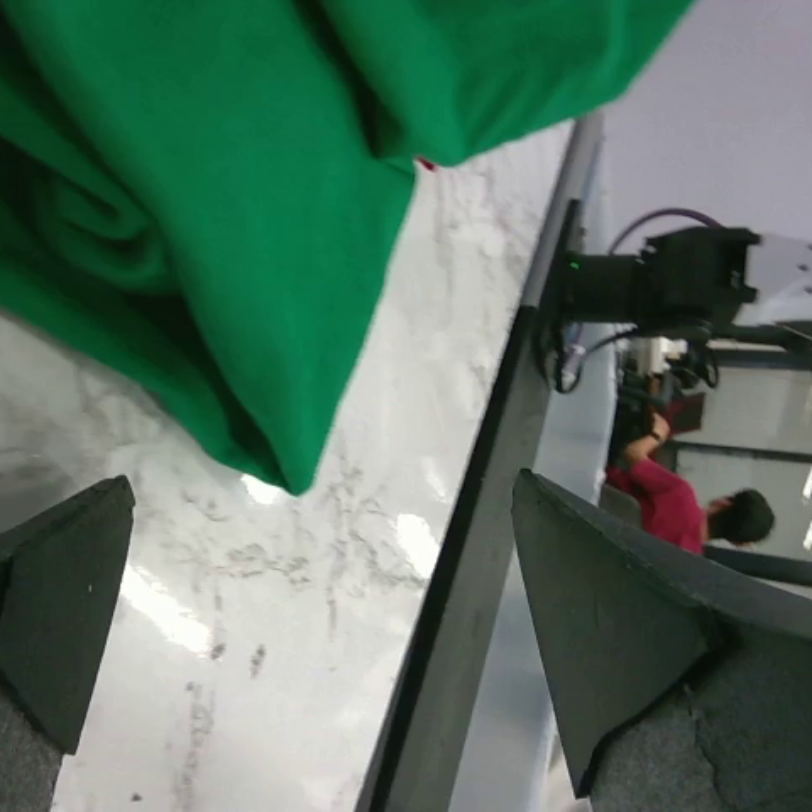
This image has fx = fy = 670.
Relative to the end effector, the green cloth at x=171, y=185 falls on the left.
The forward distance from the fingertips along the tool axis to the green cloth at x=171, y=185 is 0.8in.
